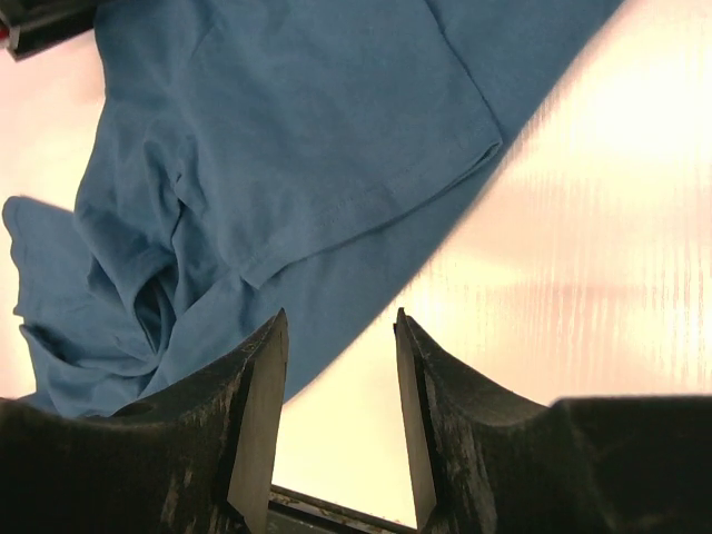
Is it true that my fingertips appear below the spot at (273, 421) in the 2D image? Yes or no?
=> no
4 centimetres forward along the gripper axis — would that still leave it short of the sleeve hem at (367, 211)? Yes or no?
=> yes
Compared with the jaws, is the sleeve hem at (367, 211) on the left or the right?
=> right
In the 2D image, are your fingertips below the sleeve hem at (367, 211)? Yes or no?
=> yes
